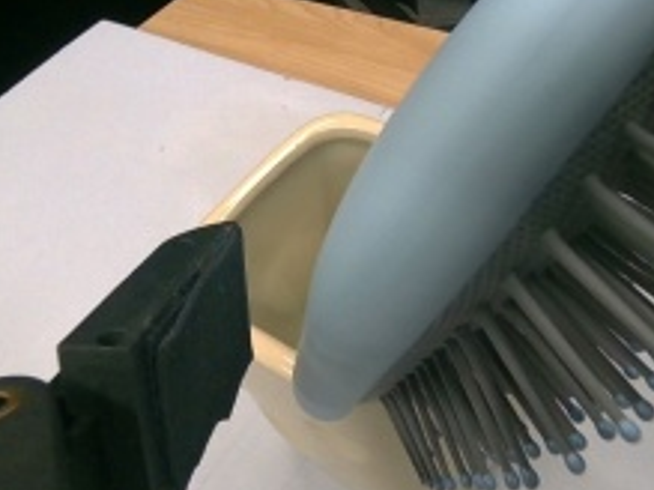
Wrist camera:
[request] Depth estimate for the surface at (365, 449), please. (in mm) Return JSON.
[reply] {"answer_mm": 164}
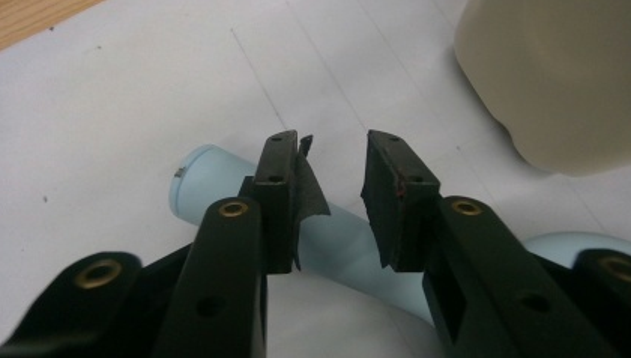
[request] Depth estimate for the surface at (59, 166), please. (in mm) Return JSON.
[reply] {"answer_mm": 148}
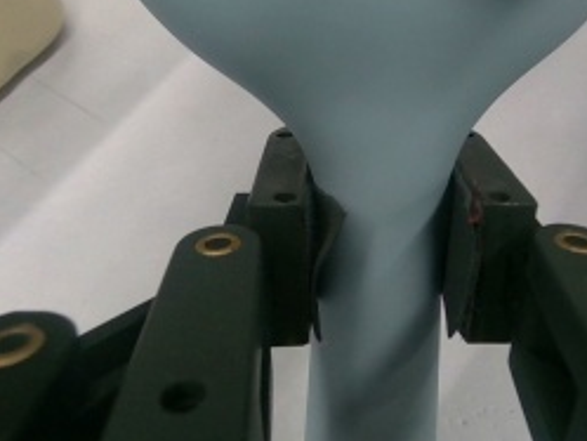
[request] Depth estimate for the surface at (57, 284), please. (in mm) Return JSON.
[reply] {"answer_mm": 188}
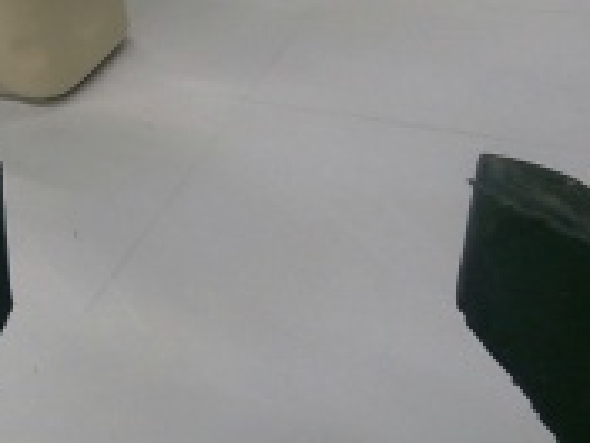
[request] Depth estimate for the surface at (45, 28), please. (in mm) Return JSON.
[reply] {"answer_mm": 329}
